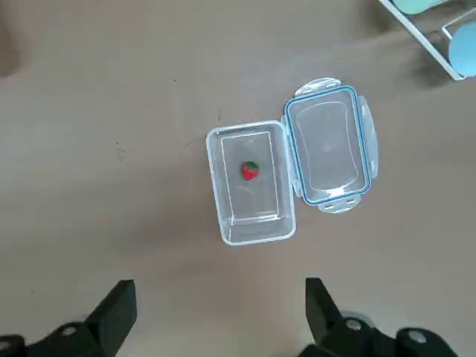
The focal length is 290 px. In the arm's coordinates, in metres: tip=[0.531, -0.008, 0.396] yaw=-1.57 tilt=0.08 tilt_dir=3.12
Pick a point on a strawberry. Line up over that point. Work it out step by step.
Strawberry: pixel (250, 170)
Going straight down, the gripper lands at: (235, 168)
Offset right in the picture ≈ 0.028 m
Offset up in the picture ≈ -0.003 m
Picture right, in the arm's axes = (cos(yaw), sin(yaw)) = (cos(-1.57), sin(-1.57)) = (0.001, -1.000)
Picture up, in the arm's axes = (-sin(yaw), cos(yaw)) = (1.000, 0.001)
Move = offset right × picture right + offset up × picture up = 0.028 × (0.001, -1.000) + (-0.003) × (1.000, 0.001) = (-0.003, -0.028) m
New position = tip + move = (0.531, -0.008) + (-0.003, -0.028) = (0.528, -0.036) m
Distance to move = √((-0.003)² + (-0.028)²) = 0.028 m
Lined up already (within 0.02 m)? 0.028 ≥ 0.02, so no
